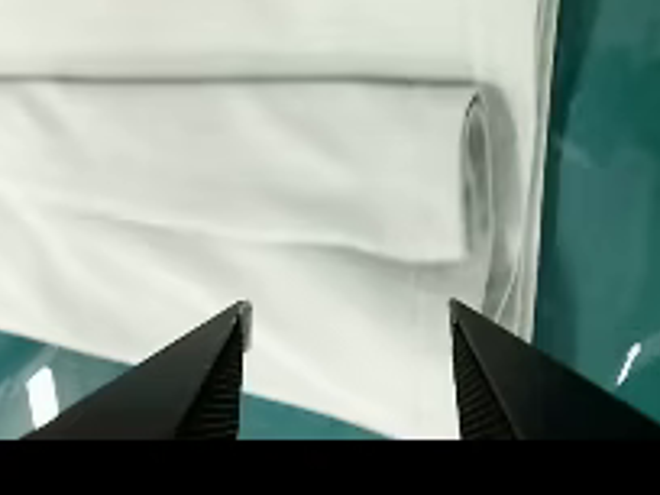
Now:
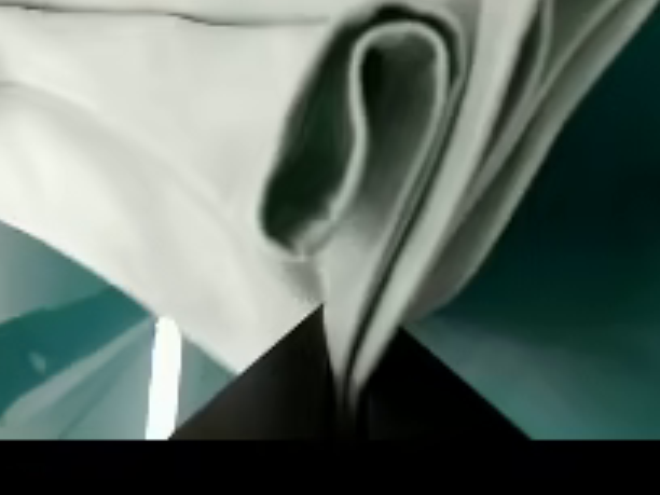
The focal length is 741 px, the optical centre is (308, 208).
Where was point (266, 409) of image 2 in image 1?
on the gripper
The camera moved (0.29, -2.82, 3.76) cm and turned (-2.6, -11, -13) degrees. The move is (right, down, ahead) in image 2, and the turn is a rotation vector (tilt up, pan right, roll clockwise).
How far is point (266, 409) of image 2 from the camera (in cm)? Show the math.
In image 1: it moves with the camera, so can't triangulate
Depth ≈ 11.3 cm
